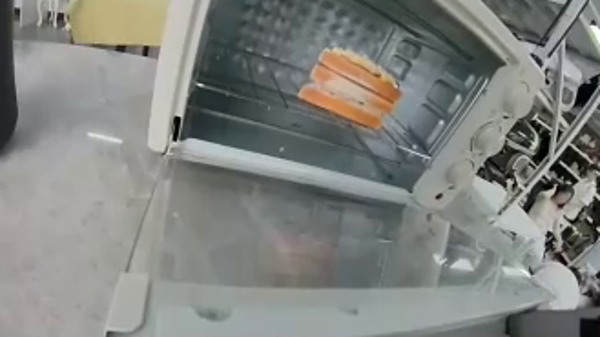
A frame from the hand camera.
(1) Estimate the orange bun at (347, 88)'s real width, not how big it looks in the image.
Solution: Approximately 7.3 cm.
